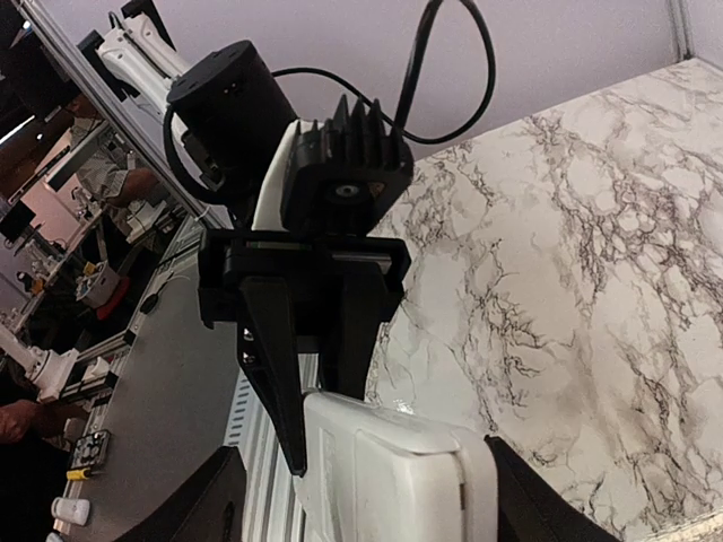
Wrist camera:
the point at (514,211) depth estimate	42.9 cm
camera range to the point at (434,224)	48.8 cm
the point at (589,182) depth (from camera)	39.4 cm
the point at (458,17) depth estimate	50.7 cm
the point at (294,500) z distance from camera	32.2 cm
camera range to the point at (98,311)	209.2 cm
